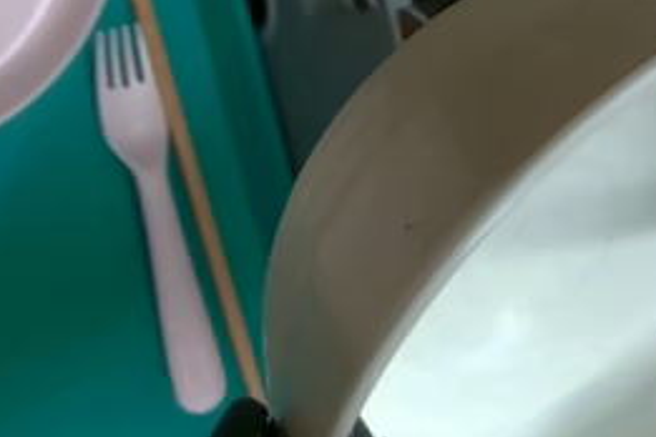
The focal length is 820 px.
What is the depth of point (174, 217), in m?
0.327
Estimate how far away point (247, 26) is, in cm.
33.2
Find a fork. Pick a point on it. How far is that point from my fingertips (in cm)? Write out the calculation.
Where the fingertips would meet: pixel (285, 436), depth ≈ 9.5 cm
Fork: pixel (126, 86), depth ≈ 31.9 cm
Ahead = object depth − fingertip depth = 31.9 − 9.5 = 22.4 cm
Right of the fingertips ≈ -6.4 cm
Down from the fingertips ≈ -5.7 cm
Total distance = √(ahead² + right² + down²) = √(22.4² + (-6.4)² + (-5.7)²) = 24.0 cm
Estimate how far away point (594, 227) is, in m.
0.137
